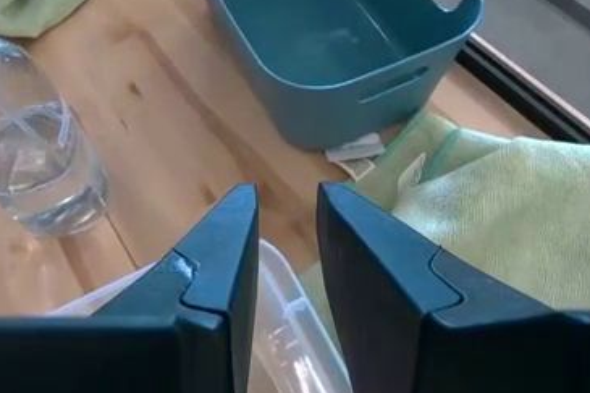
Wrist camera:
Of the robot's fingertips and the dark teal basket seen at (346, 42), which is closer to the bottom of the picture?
The robot's fingertips are nearer the bottom of the picture than the dark teal basket seen at (346, 42).

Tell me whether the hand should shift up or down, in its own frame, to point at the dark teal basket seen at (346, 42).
Move down.

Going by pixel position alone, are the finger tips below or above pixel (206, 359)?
In the image, the finger tips are above pixel (206, 359).

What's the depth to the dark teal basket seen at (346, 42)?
That's 53.2 centimetres.

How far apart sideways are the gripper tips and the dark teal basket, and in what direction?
Roughly 8.5 centimetres to the right.

